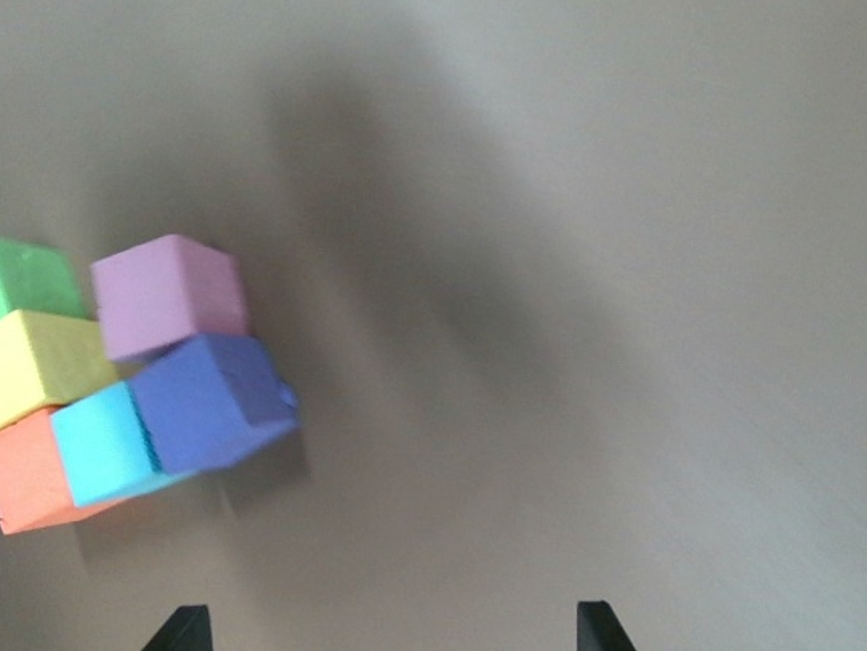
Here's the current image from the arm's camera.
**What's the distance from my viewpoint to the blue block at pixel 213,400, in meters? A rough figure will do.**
0.33 m, roughly.

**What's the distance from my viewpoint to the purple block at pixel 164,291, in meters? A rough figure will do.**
0.35 m, roughly.

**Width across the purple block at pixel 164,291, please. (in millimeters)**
I'd put it at 60 mm.

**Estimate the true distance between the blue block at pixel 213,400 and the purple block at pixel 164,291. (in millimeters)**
I get 72 mm.

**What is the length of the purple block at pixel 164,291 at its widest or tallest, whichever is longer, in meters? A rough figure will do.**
0.09 m end to end.

